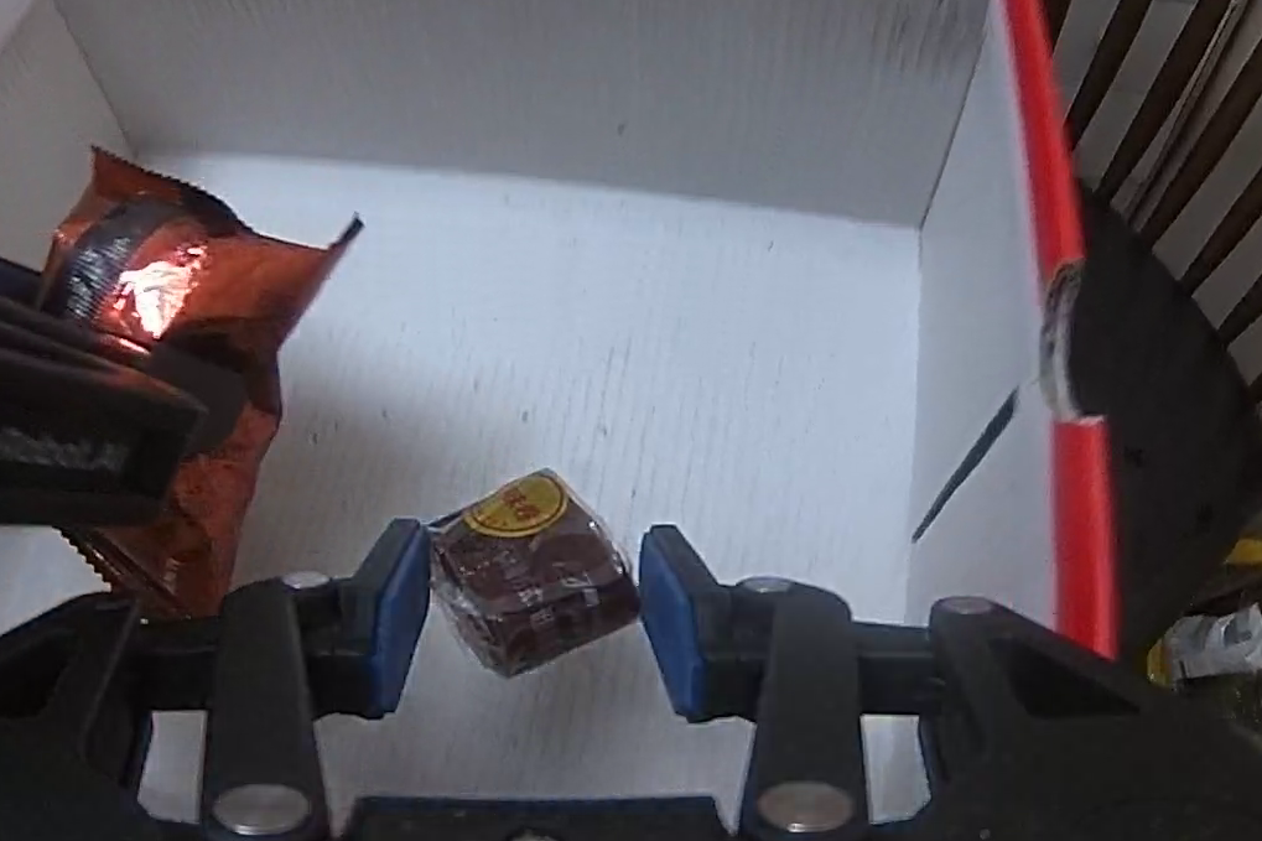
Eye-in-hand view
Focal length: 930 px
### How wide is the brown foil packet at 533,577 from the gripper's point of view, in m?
My estimate is 0.028 metres.

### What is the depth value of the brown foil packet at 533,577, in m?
Depth: 0.143 metres.

